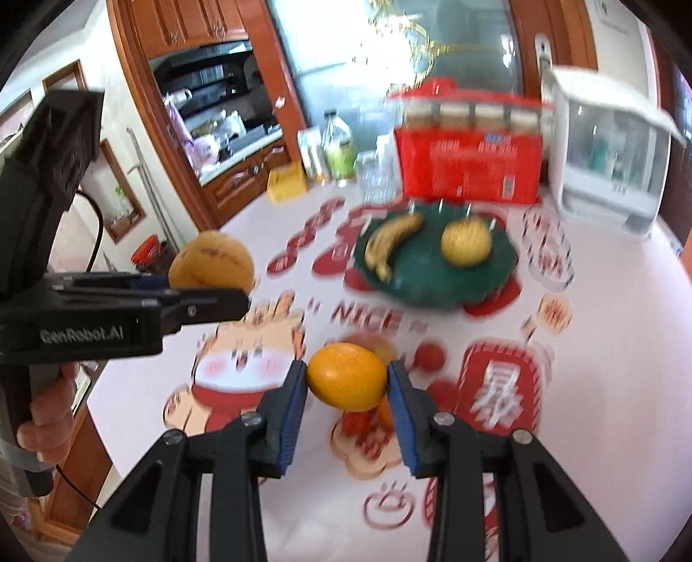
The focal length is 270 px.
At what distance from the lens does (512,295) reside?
29.7cm

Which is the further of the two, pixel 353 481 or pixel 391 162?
pixel 391 162

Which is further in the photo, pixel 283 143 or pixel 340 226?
pixel 283 143

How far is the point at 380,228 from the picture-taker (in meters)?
0.401

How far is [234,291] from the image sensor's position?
13.4cm

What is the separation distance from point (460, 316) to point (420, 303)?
5.2 cm

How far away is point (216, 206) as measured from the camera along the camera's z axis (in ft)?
4.331

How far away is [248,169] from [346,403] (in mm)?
1687

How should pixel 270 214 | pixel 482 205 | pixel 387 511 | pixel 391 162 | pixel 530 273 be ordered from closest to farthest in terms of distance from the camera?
pixel 387 511 < pixel 530 273 < pixel 482 205 < pixel 391 162 < pixel 270 214

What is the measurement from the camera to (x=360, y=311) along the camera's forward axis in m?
0.339

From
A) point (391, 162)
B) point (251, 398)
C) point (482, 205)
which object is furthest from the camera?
point (391, 162)

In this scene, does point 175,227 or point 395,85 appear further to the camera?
point 175,227

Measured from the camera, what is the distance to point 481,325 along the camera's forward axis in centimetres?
28.0

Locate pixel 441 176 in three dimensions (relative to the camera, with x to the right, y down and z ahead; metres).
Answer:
(0.175, -0.195, 0.450)

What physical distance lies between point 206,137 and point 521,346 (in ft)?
5.572

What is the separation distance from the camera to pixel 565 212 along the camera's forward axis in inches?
14.51

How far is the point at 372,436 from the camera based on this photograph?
0.222 m

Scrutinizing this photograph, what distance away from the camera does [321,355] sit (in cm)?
11.4

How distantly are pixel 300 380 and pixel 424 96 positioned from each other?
1.590 feet

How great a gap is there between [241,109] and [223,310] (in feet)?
7.759

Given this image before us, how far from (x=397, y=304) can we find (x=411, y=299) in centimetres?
2.8

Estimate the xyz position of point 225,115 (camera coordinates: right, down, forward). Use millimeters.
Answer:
(-812, -1142, 1449)

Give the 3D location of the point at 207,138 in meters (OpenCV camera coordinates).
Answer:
(-0.798, -0.840, 1.258)
